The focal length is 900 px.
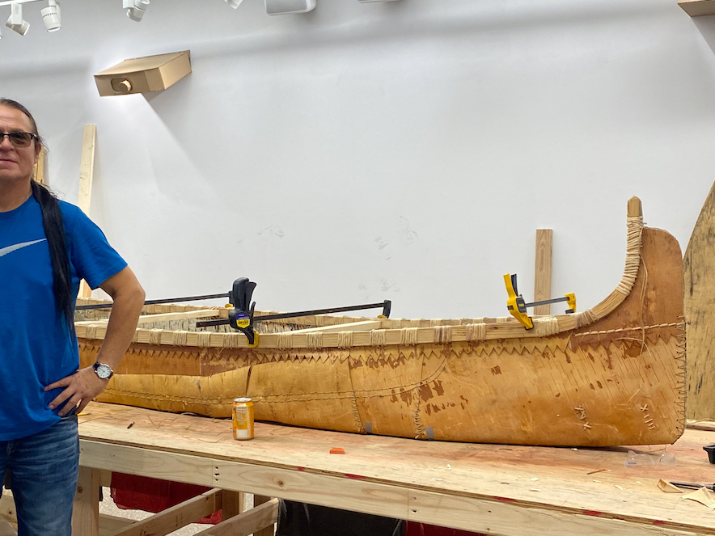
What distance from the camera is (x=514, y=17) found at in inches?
215

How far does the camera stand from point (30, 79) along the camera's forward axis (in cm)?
708

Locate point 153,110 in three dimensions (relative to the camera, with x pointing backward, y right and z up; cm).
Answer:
(-654, -151, 117)

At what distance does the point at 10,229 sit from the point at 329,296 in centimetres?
376

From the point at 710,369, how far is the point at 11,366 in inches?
143

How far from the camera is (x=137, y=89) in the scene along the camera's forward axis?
20.6ft

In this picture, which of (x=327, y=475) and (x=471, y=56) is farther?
(x=471, y=56)

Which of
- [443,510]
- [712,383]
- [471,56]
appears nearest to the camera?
[443,510]

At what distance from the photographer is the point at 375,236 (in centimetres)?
583

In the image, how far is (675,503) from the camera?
6.94ft

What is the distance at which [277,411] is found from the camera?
2.94m

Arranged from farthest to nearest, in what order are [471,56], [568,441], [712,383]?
1. [471,56]
2. [712,383]
3. [568,441]

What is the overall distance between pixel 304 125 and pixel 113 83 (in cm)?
145

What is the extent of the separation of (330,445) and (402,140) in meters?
3.35

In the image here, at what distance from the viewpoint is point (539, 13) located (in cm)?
541

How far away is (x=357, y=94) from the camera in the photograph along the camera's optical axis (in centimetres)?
587

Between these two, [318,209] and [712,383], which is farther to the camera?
[318,209]

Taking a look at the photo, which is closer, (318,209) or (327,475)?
(327,475)

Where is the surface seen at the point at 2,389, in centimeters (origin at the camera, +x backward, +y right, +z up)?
(-230, -95, -33)

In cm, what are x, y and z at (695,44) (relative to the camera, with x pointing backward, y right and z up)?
(-504, 178, 118)

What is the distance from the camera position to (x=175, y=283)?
653 cm

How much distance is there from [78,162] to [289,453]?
4.97 m

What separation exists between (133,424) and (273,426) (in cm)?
47
